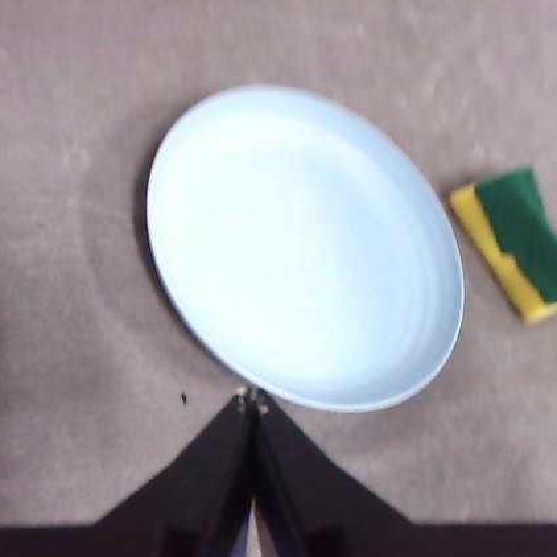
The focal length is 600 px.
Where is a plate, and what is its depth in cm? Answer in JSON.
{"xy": [308, 260], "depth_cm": 35.7}
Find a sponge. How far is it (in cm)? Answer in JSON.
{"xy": [539, 268], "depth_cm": 41.8}
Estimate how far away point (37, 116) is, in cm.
32.3
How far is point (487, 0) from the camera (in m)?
0.593
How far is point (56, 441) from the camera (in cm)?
26.2
